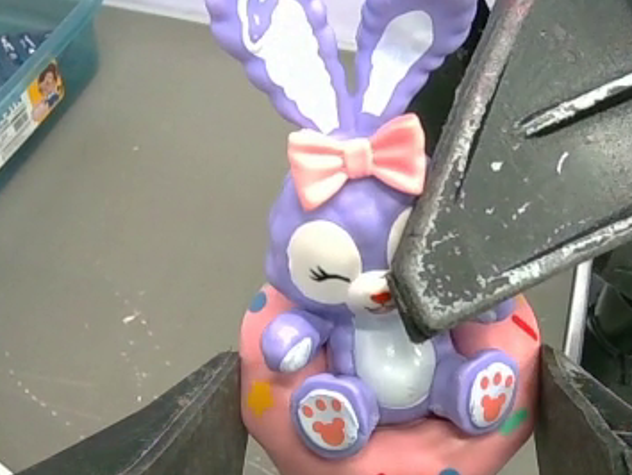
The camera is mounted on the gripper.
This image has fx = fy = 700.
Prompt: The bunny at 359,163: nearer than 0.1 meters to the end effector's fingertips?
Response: yes

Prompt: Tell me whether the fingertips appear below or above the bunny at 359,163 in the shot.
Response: below

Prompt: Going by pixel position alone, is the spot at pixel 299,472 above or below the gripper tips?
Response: below

